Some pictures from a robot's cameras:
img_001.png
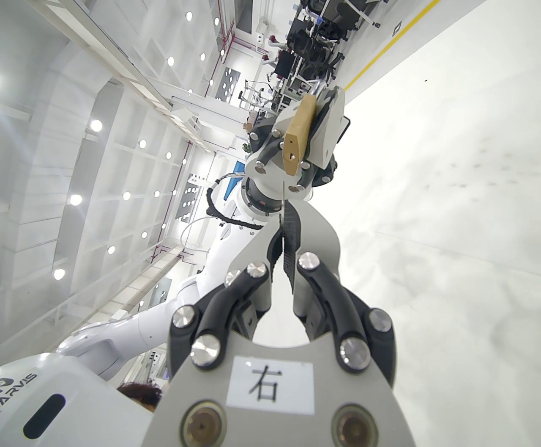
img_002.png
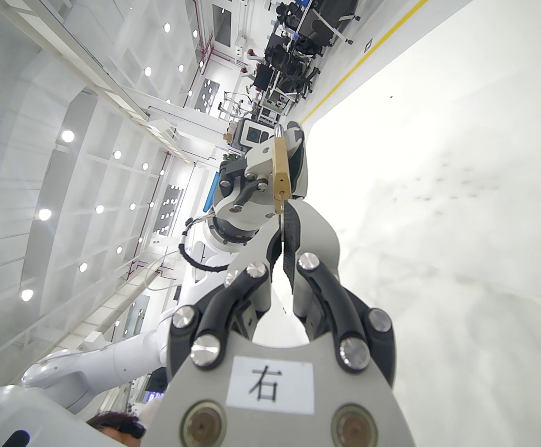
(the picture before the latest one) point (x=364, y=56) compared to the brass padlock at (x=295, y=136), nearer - the brass padlock at (x=295, y=136)
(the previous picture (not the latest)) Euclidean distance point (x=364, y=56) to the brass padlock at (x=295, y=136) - 3404 millimetres
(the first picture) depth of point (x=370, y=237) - 350 millimetres
